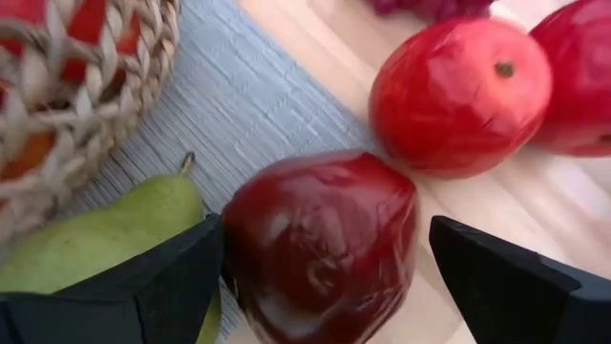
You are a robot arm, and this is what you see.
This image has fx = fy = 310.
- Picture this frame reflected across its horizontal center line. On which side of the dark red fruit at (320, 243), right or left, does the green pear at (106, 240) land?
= left
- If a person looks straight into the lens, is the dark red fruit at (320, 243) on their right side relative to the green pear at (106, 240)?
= no
